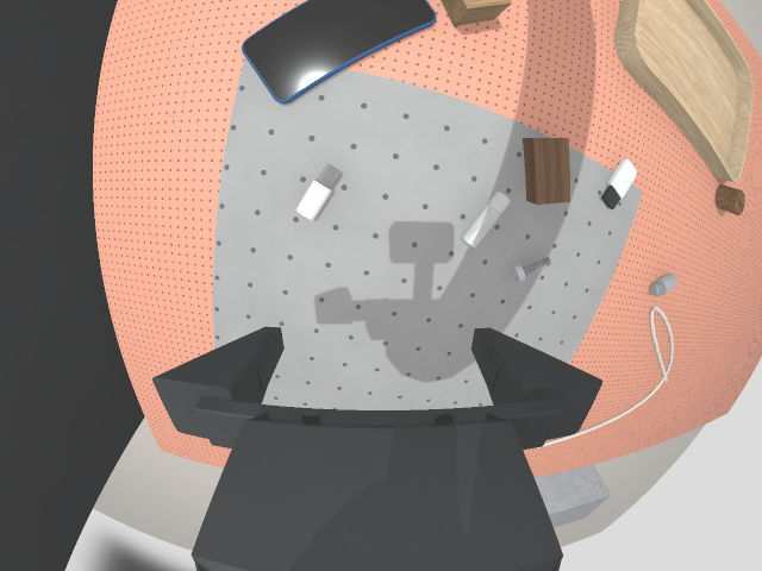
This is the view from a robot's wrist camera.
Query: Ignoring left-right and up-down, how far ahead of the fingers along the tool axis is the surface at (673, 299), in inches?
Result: 6.3
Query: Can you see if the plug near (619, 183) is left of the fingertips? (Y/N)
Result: N
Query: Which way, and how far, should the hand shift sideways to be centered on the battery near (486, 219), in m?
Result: 0.086 right
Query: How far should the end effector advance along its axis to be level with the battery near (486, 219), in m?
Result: 0.129
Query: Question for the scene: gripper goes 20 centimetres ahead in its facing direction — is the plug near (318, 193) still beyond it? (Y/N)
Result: N
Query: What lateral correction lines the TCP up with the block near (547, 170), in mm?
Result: 136 right
